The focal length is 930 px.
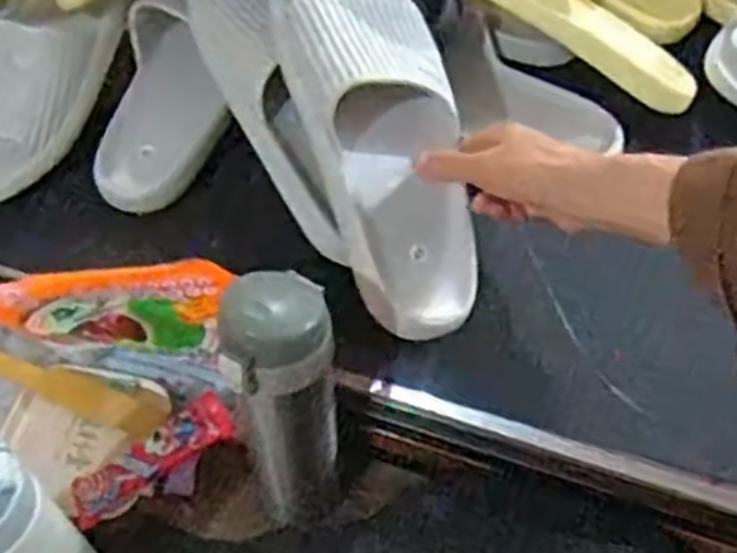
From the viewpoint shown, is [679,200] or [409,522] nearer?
[679,200]

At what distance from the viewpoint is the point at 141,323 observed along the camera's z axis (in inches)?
23.90

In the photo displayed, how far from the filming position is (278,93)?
67.1 centimetres

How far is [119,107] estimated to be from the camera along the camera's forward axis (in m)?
0.752

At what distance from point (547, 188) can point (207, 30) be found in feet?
1.064

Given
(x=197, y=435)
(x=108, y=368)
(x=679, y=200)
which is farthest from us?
(x=108, y=368)

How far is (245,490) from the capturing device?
69.7 centimetres

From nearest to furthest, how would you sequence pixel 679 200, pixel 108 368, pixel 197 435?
pixel 679 200
pixel 197 435
pixel 108 368

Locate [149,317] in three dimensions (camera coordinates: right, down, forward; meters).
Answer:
(-0.140, 0.027, 0.602)

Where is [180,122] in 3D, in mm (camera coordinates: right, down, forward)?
(-143, -118, 728)

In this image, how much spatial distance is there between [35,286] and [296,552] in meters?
0.262

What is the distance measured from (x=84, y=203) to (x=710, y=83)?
1.681ft

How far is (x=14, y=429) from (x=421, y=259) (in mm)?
316

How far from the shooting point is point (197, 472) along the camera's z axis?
71.1cm

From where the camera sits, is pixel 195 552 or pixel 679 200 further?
pixel 195 552

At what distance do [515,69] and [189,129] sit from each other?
0.280m

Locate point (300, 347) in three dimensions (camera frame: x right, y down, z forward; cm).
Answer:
(-3.8, 4.1, 53.3)

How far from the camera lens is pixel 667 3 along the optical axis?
2.798 ft

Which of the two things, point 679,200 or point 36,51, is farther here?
point 36,51

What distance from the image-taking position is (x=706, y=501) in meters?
0.589

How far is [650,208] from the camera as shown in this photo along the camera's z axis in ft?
1.611

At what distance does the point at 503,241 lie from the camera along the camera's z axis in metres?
0.643

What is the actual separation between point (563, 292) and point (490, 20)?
279mm
